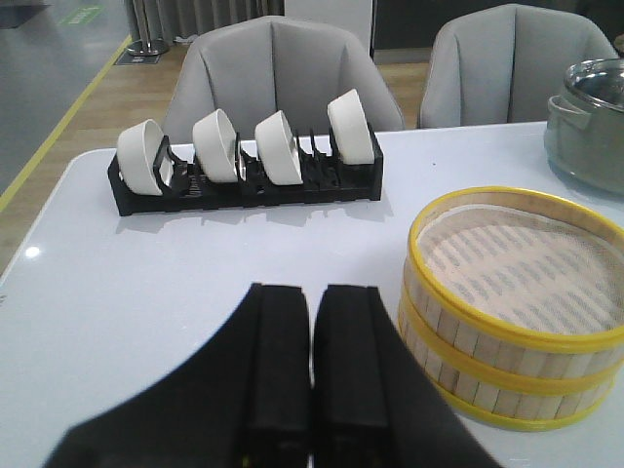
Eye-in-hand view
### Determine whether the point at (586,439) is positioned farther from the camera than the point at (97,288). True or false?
False.

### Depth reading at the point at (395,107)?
95 centimeters.

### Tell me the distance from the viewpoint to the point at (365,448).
7 centimeters.

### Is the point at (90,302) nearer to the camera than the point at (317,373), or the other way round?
The point at (317,373).

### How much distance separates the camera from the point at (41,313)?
57 centimeters.

